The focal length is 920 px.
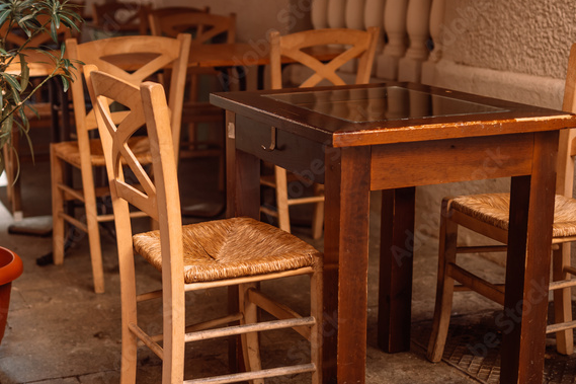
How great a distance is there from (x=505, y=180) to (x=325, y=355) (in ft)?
6.50

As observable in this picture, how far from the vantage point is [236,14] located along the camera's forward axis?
20.5 feet

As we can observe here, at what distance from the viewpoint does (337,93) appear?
113 inches

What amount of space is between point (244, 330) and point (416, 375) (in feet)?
2.84

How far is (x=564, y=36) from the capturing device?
3.75 m

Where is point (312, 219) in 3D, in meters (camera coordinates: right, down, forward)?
(0.12, 0.14, 4.72)

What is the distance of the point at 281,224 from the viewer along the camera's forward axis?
12.2 feet

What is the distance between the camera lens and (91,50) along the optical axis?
3429mm

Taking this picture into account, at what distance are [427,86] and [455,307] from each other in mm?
1018

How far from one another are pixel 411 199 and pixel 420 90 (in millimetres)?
395

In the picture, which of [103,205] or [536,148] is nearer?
[536,148]

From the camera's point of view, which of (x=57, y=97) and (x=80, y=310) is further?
(x=57, y=97)

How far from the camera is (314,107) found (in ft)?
8.30

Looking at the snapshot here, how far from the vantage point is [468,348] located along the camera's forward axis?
3.21 meters

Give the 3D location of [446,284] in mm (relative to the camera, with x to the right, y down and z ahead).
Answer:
(511, 298, 3018)

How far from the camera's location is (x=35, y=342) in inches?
122

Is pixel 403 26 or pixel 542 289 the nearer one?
pixel 542 289

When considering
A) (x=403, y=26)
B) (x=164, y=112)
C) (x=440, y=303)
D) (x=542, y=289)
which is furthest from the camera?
(x=403, y=26)

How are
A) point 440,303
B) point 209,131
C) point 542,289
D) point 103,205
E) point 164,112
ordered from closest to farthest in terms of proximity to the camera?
point 164,112 < point 542,289 < point 440,303 < point 103,205 < point 209,131

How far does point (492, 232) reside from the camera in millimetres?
2863

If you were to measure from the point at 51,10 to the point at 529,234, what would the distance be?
1486mm

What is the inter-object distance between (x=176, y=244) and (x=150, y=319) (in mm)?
1240

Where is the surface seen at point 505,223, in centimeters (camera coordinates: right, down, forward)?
(63, 9, 274)
